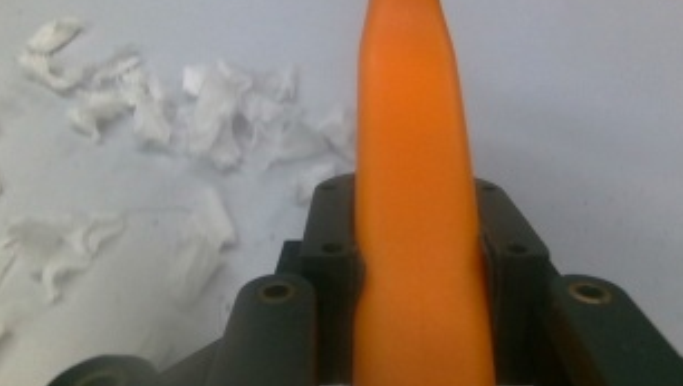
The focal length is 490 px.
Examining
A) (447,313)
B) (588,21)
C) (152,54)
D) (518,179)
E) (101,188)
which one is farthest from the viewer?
(152,54)

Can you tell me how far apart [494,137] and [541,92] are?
0.04 meters

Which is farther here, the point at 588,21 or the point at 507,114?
the point at 588,21

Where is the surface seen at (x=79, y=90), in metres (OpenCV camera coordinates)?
(-0.132, -0.052, 0.250)

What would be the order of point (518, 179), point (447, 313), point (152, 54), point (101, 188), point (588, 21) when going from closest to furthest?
point (447, 313), point (518, 179), point (101, 188), point (588, 21), point (152, 54)

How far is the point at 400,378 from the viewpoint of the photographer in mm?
71

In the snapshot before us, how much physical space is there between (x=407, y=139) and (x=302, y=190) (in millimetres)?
132

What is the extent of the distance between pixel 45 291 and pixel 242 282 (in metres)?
0.08

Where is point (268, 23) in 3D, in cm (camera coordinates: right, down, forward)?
(-3.9, -9.1, 26.2)

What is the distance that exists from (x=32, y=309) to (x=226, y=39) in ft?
0.51

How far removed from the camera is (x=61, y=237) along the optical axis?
20.4 centimetres

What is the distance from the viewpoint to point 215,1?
277mm

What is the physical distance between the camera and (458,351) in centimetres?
7.1

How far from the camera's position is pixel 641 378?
52 millimetres

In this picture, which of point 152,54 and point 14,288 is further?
point 152,54

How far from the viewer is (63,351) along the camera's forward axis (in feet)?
0.58

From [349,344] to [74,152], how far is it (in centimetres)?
19.9

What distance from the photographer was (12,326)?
0.609 feet

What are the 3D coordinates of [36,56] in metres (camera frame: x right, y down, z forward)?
(-0.165, -0.074, 0.268)

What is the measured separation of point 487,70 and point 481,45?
0.66 inches

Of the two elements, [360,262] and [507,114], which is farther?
[507,114]

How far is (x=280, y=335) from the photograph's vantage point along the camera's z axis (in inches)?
2.45

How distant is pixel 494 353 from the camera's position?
0.08m
